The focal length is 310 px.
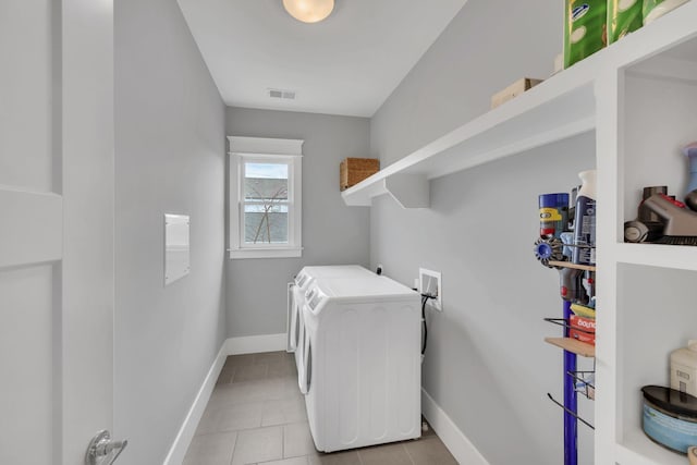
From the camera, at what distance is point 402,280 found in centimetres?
258

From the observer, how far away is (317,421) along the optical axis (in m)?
1.75

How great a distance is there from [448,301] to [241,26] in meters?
2.16

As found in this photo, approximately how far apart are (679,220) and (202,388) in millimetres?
2645

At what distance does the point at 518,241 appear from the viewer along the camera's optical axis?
132 cm

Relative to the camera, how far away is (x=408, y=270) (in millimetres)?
2453

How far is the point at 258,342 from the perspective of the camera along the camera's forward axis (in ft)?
10.9

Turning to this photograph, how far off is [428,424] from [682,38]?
2261mm

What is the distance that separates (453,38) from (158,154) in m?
1.75

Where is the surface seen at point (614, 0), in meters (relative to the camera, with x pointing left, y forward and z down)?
(-0.51, 0.59, -0.45)

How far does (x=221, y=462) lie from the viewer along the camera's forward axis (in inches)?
69.7

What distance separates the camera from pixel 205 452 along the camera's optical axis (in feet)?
6.06

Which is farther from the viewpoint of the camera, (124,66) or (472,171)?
(472,171)

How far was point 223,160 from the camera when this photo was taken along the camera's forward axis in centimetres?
310

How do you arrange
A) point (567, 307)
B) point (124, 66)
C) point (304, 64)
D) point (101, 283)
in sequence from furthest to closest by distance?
1. point (304, 64)
2. point (124, 66)
3. point (567, 307)
4. point (101, 283)

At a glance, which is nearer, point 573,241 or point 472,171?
point 573,241

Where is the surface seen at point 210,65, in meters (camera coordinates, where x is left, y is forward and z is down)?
(1.09, 2.42, -1.31)

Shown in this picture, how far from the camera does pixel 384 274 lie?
3.01 meters

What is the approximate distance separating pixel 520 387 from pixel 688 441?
2.94ft

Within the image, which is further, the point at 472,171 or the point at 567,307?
the point at 472,171

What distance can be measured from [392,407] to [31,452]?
173 centimetres

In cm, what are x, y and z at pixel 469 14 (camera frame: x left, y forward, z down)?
(-65, 166, -117)

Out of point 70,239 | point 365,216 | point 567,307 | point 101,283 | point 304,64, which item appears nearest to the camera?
point 70,239
